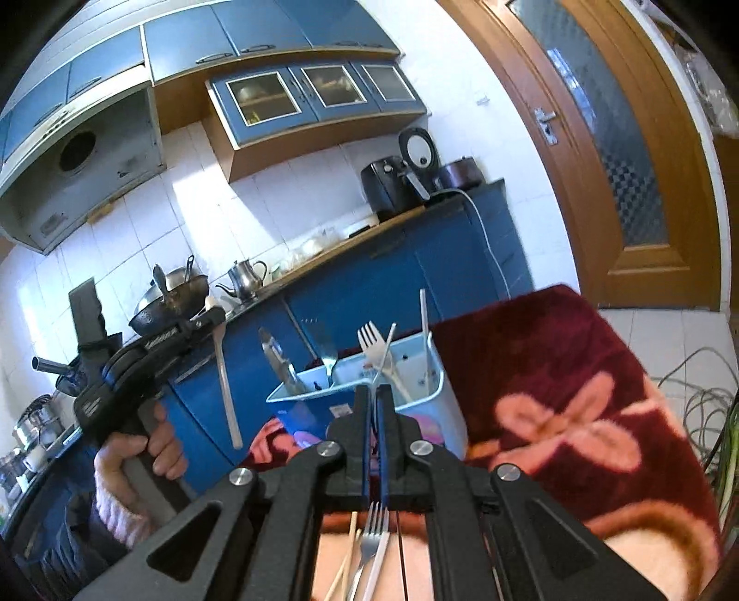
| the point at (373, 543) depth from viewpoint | 18.8 cm. |
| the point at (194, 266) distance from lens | 100.2 cm. |
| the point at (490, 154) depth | 118.9 cm. |
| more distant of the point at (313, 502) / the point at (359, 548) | The point at (359, 548). |
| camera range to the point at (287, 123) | 87.0 cm. |
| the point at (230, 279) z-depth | 108.4 cm. |
